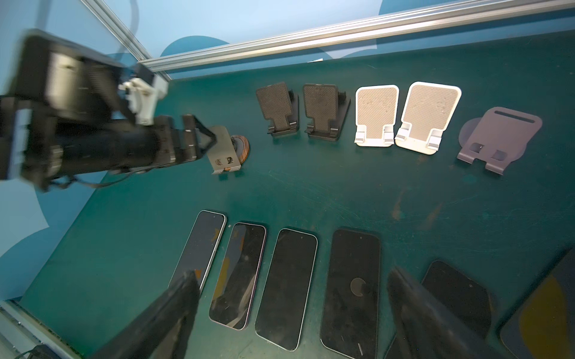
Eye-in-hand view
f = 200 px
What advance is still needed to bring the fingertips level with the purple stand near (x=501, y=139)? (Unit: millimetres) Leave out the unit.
221

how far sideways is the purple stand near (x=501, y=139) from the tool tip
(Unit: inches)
right 12

